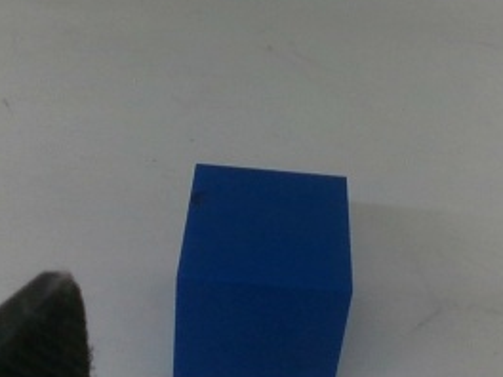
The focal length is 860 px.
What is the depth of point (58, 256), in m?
0.309
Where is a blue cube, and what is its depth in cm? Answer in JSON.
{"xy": [263, 271], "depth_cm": 24.1}
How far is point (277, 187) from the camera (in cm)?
27.0
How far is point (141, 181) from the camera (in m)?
0.346
